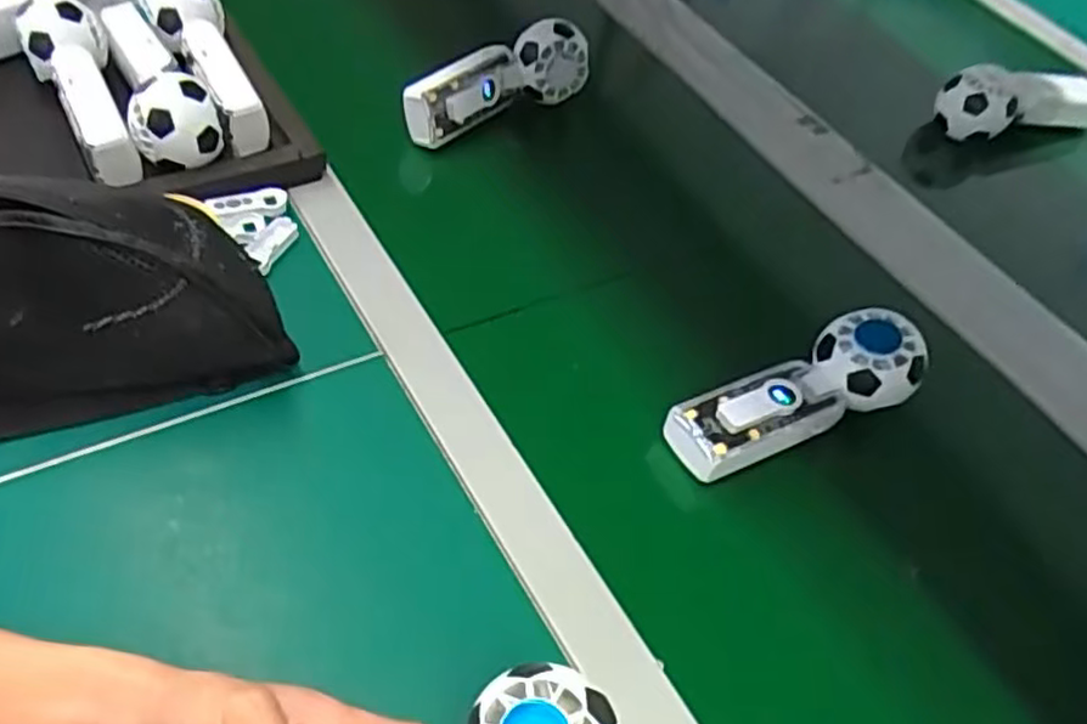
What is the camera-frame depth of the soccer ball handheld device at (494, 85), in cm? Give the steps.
Opposite edges: (406, 131), (588, 43)
Physical span across the view ≈ 16.1 cm
Apparent span = √((588 - 406)² + (131 - 43)²) = 202 px
Focal length ≈ 830 px
Distance = focal length × physical span / apparent span = 830 × 16.1 / 202 = 66.2 cm
